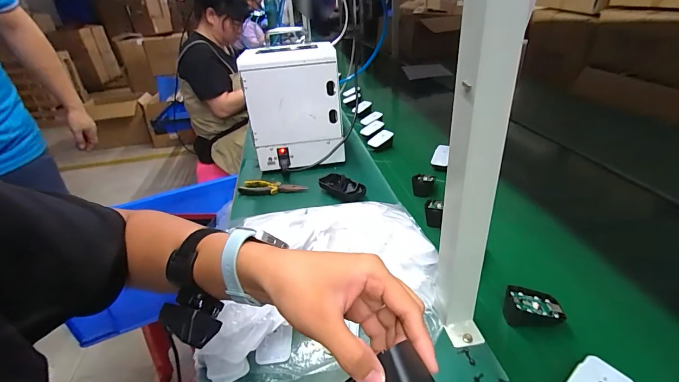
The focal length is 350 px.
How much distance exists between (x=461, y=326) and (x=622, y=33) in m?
1.577

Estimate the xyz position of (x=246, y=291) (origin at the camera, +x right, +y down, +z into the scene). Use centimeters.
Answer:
(-8.1, 8.7, 30.5)

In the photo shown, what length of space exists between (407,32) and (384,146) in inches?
58.72

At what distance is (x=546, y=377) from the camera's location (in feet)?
1.344

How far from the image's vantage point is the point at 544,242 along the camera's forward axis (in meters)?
0.573

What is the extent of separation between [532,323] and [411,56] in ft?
6.985

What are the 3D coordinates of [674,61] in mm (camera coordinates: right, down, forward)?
(1255, -486, 1311)

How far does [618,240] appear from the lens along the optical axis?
2.308 ft

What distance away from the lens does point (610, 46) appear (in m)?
1.465

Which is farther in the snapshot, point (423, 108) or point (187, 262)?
point (423, 108)

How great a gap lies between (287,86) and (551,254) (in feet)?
1.998

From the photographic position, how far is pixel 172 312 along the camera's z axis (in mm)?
342

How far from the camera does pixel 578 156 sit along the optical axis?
86.1 cm

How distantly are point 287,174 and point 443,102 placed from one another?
3.553 feet

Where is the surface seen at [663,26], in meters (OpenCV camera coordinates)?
(1.151, -0.585, 1.245)

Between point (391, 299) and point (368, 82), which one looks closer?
point (391, 299)

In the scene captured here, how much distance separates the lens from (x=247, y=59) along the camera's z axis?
0.754 m

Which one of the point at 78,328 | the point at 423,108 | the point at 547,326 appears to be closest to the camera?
the point at 547,326

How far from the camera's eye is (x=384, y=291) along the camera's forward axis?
26.3cm

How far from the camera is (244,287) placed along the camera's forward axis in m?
0.304

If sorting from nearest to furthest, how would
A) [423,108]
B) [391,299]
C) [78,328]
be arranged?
[391,299] → [78,328] → [423,108]

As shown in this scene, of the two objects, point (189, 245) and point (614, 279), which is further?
point (614, 279)

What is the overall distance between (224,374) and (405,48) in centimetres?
226.6
